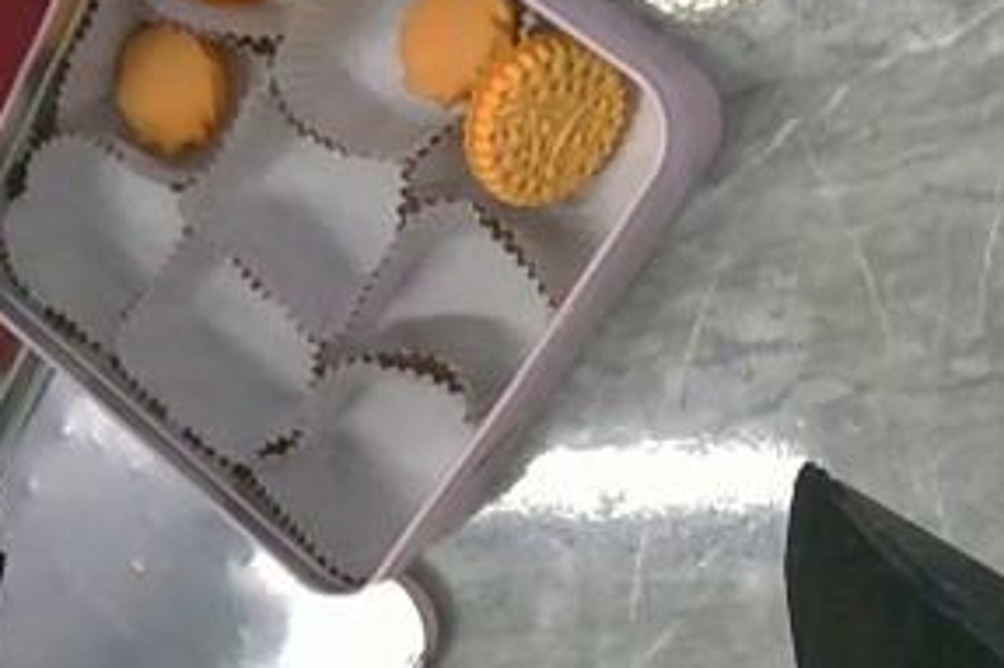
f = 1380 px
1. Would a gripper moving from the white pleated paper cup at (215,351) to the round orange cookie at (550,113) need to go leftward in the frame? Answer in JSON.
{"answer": "no"}
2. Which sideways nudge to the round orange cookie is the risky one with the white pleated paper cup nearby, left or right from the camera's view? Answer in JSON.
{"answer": "left"}
